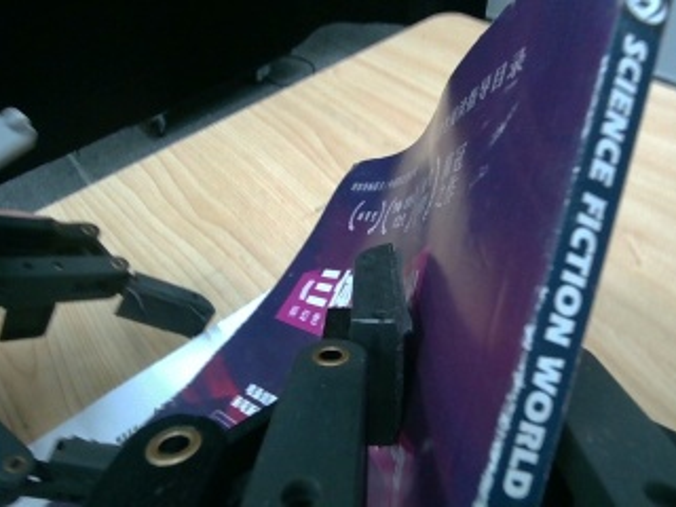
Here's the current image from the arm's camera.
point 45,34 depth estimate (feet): 3.6
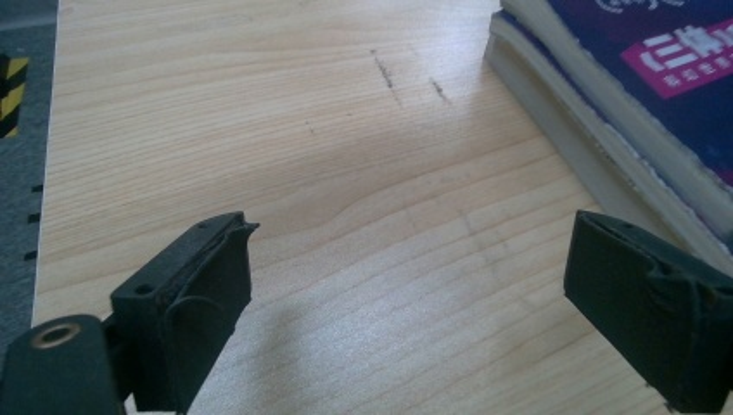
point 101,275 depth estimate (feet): 0.4
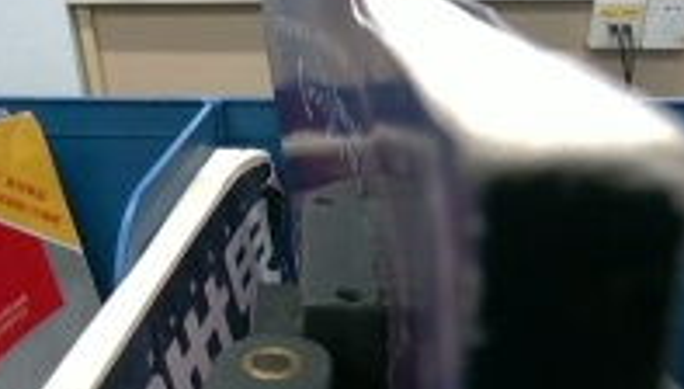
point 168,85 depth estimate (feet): 4.7
